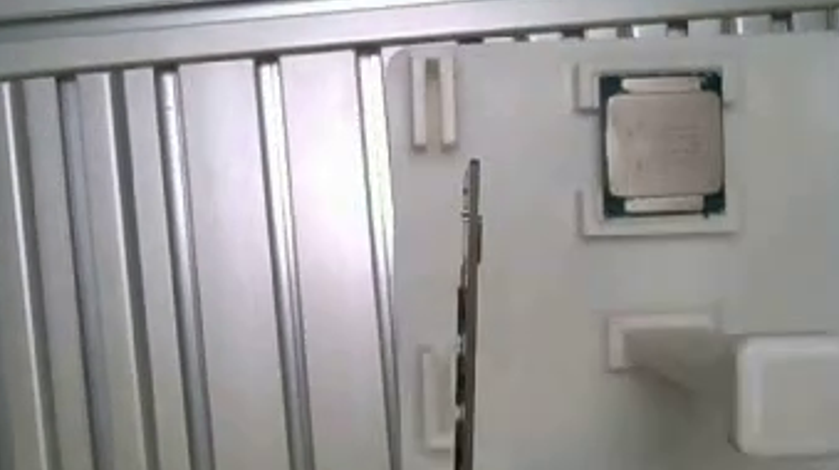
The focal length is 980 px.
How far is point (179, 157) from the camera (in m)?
0.378
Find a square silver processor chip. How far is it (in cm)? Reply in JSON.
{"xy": [664, 119], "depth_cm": 35.0}
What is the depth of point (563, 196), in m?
0.364
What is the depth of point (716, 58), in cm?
35.6
